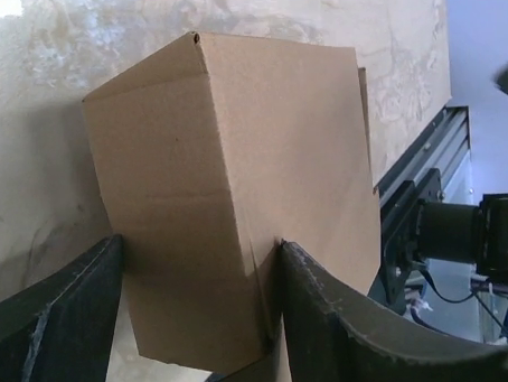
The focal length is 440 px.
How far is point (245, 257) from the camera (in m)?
0.125
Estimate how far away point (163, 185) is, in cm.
13.0
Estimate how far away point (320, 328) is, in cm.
8.7
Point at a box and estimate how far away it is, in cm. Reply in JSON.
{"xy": [228, 183], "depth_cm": 12.0}
